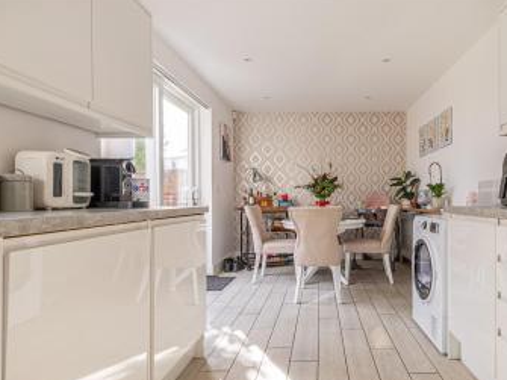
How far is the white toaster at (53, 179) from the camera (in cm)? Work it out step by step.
Edges: (15, 171), (90, 171)
Actual span ≈ 30.9 cm
Span in the image = 90 − 15 = 75 px
Focal length ≈ 380 px
Depth = focal length × actual span ÷ span in the image = 380 × 30.9 ÷ 75 = 156.6 cm
